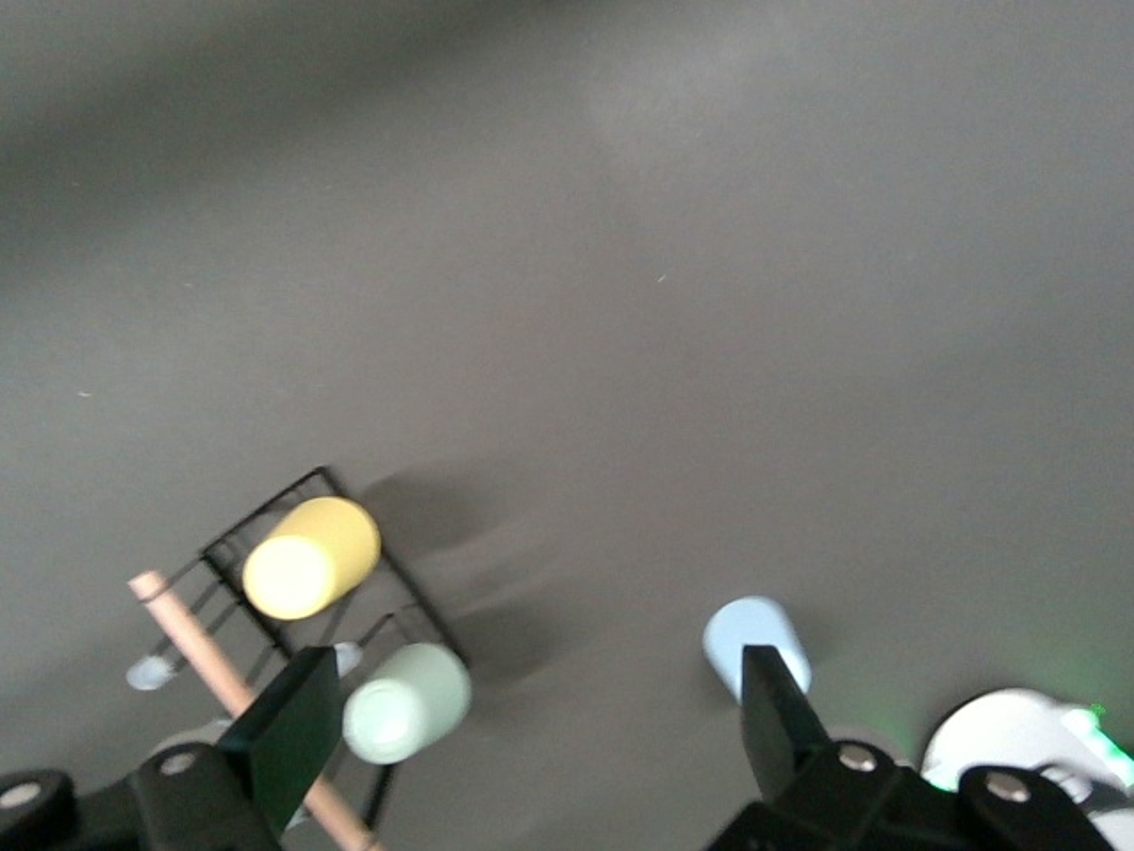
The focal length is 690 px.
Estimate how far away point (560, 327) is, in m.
0.58
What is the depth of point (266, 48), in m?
0.53
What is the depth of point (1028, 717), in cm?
64.6
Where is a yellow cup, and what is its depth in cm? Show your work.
Pixel: (321, 550)
Opposite edges: (277, 525), (344, 593)
Size in pixels = √((344 − 277)² + (593 − 525)²) = 95 px
Real size ≈ 6.7 cm
Depth = focal length × real size / size in pixels = 690 × 6.7 / 95 = 48.7 cm
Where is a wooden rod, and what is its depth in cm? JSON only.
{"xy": [163, 603], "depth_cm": 42.4}
